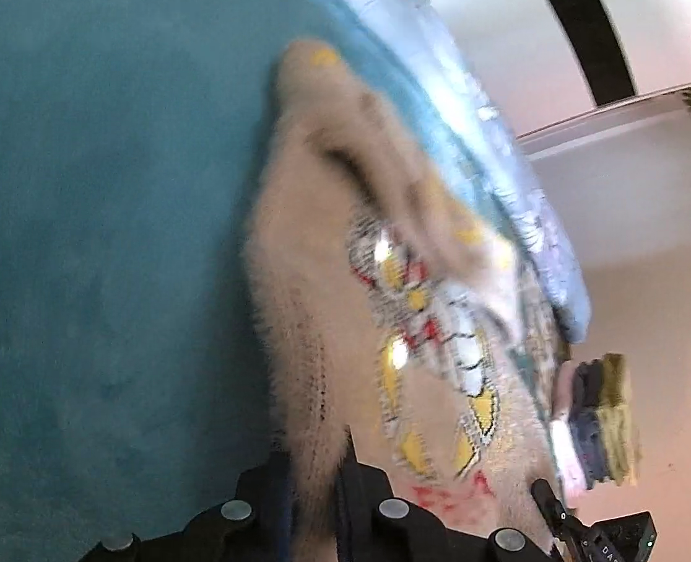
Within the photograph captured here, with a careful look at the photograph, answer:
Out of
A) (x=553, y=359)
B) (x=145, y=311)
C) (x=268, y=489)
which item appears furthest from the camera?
(x=553, y=359)

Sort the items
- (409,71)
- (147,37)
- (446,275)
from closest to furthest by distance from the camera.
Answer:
(147,37), (446,275), (409,71)

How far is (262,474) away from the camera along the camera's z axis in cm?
8.7

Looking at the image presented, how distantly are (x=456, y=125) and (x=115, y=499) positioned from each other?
0.718 meters

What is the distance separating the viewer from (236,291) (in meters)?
0.173

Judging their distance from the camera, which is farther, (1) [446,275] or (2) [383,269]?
(1) [446,275]

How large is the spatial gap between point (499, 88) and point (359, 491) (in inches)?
80.78

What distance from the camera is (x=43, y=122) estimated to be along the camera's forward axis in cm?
11.4

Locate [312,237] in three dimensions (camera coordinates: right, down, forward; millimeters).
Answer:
(-16, -23, 195)

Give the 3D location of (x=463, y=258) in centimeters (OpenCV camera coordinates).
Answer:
(11.3, -2.4, 35.5)

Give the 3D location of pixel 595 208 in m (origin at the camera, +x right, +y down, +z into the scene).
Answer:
(2.018, -0.657, 2.554)

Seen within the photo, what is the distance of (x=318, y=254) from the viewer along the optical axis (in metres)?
0.193

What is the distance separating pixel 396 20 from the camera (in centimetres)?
52.2

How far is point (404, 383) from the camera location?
0.728ft

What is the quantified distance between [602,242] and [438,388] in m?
2.876

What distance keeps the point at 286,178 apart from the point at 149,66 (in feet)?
0.351

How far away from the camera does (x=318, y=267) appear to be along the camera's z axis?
18.8cm

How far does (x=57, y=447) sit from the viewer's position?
0.089 m

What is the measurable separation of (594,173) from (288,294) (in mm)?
3498

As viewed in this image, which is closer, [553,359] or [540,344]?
[540,344]

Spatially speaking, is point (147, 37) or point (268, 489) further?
point (147, 37)

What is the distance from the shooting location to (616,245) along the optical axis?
229.9cm

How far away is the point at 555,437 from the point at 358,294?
28.47 inches
